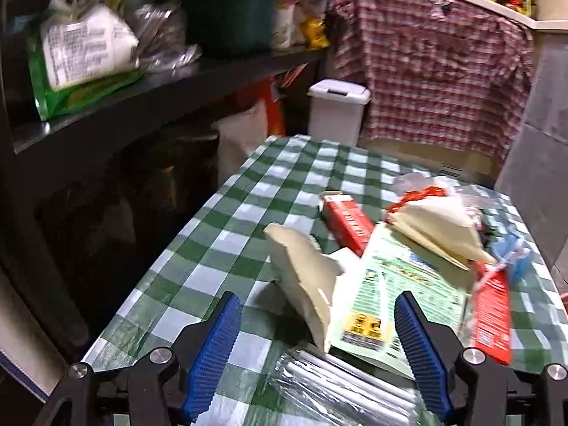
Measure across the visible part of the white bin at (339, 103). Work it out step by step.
Real span ≈ 17.4 cm
Edge pixels: (310, 106), (362, 116)
Span in pixels = √((362 - 310)² + (116 - 106)²) = 53 px
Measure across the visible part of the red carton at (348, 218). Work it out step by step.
Real span ≈ 4.3 cm
Edge pixels: (331, 232), (361, 209)
Span in pixels = √((361 - 331)² + (232 - 209)²) = 38 px
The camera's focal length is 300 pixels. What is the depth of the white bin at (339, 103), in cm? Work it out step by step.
Distance = focal length · real span / span in pixels = 300 · 17.4 / 53 = 98.5 cm
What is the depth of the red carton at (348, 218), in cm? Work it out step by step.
Distance = focal length · real span / span in pixels = 300 · 4.3 / 38 = 33.9 cm
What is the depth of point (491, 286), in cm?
23.6
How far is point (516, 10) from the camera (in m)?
1.06
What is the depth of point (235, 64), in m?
0.37
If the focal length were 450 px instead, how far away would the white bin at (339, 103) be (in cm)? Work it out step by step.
Distance = focal length · real span / span in pixels = 450 · 17.4 / 53 = 147.7 cm
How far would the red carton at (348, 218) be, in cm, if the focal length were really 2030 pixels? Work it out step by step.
Distance = focal length · real span / span in pixels = 2030 · 4.3 / 38 = 229.7 cm
